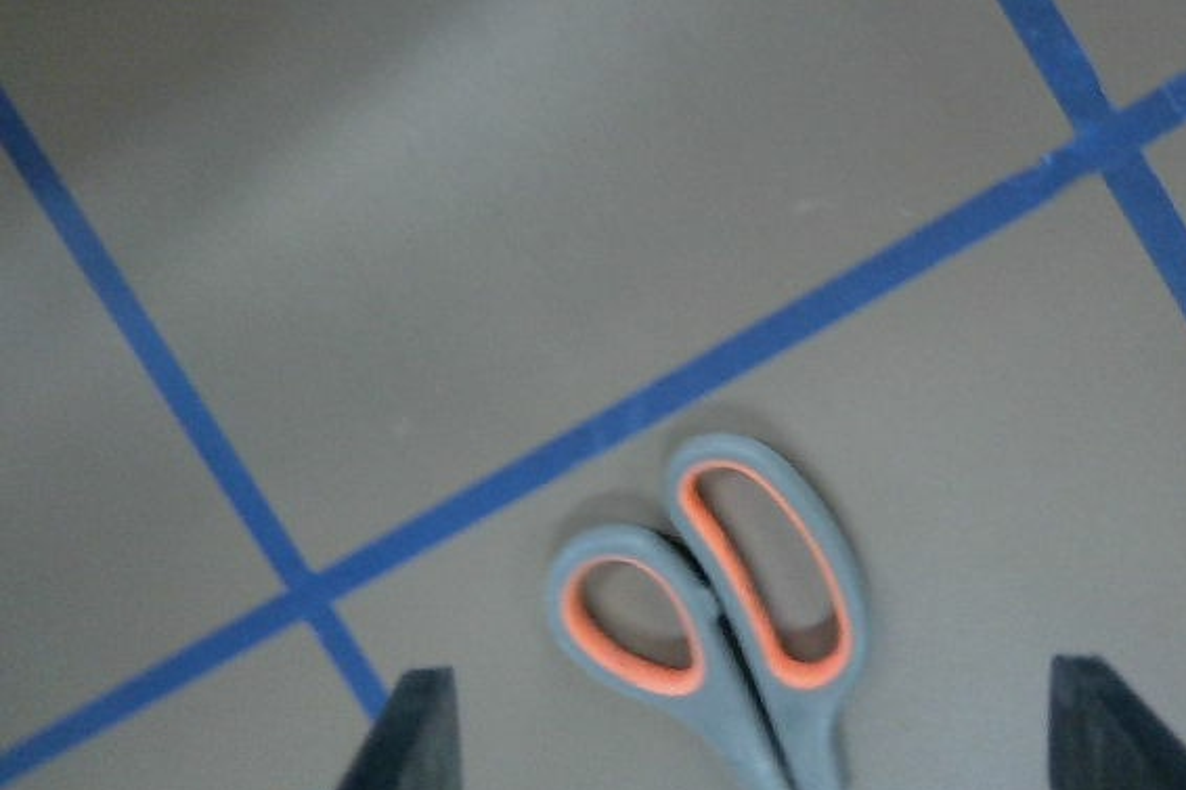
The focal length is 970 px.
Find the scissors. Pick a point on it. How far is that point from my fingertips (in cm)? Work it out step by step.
Where the fingertips would meet: pixel (747, 687), depth: about 16.0 cm
Scissors: pixel (765, 705), depth: about 24.9 cm
Ahead = object depth - fingertip depth = 24.9 - 16.0 = 8.9 cm
Right of the fingertips: about 1.1 cm
Down from the fingertips: about 3.7 cm
Total distance = sqrt(ahead^2 + right^2 + down^2) = sqrt(8.9^2 + 1.1^2 + 3.7^2) = 9.7 cm
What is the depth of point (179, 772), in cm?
29.0
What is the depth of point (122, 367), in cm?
27.1
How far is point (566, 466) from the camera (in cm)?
25.4
